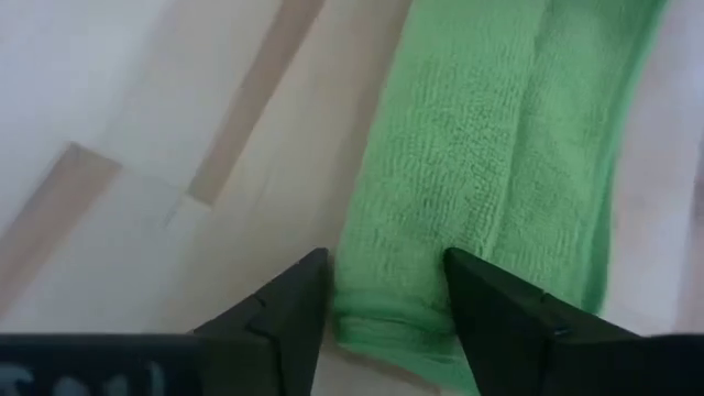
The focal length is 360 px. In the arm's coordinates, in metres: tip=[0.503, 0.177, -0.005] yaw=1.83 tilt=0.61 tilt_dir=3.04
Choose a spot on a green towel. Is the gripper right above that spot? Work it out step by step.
Green towel: pixel (485, 177)
Going straight down, the gripper lands at: (387, 259)
Error right in the picture ~ 0.032 m
Error up in the picture ~ 0.027 m
Picture right, in the arm's axes = (cos(yaw), sin(yaw)) = (cos(1.83), sin(1.83)) = (-0.256, 0.967)
Picture up, in the arm's axes = (-sin(yaw), cos(yaw)) = (-0.967, -0.256)
Move = error right * picture right + error up * picture up = 0.032 * (-0.256, 0.967) + 0.027 * (-0.967, -0.256) = (-0.034, 0.024) m
New position = tip + move = (0.503, 0.177) + (-0.034, 0.024) = (0.469, 0.201) m
Distance to move = sqrt((-0.034)**2 + 0.024**2) = 0.042 m
Lined up (within 0.02 m)? 0.042 >= 0.02, so no
